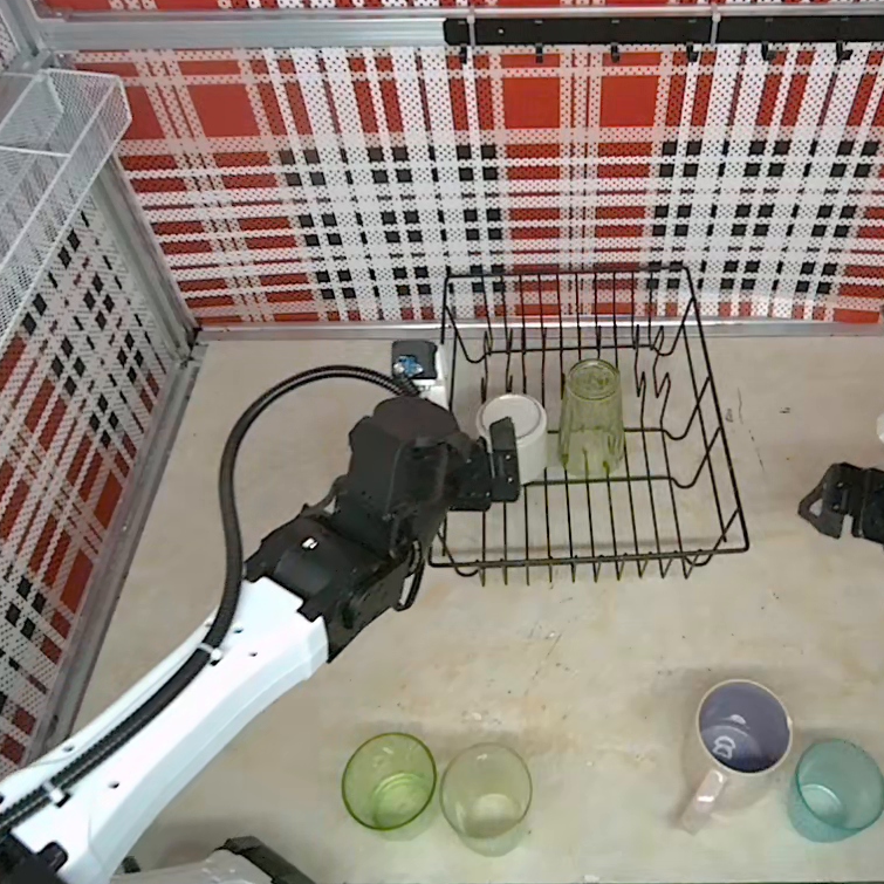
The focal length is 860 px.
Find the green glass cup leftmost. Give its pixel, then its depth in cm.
(390, 781), 83.1 cm
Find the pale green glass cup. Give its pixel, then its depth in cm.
(486, 776), 73.9 cm
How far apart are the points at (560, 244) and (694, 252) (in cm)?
19.0
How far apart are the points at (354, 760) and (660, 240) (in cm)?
76.8
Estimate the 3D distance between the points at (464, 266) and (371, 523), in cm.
70.6
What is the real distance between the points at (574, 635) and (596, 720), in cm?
9.5
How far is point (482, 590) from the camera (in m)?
0.956
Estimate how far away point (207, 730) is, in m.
0.467
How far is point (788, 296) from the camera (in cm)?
126.6
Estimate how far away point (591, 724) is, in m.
0.886
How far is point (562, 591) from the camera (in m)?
0.972
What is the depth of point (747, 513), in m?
0.900
